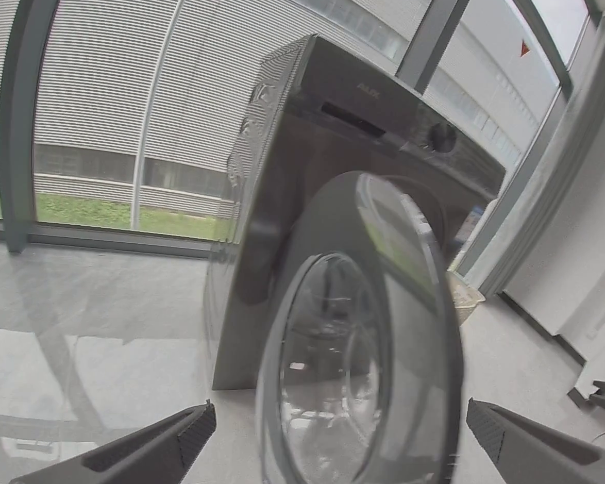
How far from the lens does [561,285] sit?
5.643ft

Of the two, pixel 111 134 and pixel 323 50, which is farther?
pixel 111 134

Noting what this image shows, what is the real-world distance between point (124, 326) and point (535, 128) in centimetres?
271.4

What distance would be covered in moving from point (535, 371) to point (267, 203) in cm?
205.6

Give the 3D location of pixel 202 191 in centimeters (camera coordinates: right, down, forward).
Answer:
(-43.6, -22.3, 114.9)

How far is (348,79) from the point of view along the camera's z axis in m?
0.363

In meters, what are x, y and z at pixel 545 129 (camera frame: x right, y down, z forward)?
(1.824, -0.940, 1.501)

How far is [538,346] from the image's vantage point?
5.327 feet

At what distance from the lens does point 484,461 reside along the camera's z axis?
2.076 feet

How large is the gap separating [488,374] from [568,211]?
5.993 feet

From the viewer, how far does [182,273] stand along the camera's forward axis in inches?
42.71

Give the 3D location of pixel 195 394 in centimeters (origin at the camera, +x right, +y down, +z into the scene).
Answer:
(-30.7, 40.8, 64.8)

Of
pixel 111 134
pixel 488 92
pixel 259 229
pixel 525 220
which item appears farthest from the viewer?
pixel 525 220

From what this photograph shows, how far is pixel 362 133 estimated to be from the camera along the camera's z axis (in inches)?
16.36

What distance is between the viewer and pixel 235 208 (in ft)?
1.777

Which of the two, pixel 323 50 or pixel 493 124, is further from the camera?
pixel 493 124

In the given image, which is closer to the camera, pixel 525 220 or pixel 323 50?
pixel 323 50

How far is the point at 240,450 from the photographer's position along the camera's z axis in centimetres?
54.6

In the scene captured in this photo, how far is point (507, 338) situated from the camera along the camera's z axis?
1561 mm

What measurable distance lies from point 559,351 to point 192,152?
3227mm

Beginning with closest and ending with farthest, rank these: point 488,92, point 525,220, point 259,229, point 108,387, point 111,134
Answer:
point 259,229 < point 108,387 < point 111,134 < point 488,92 < point 525,220

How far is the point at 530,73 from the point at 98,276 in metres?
2.596

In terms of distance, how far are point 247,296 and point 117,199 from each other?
892mm
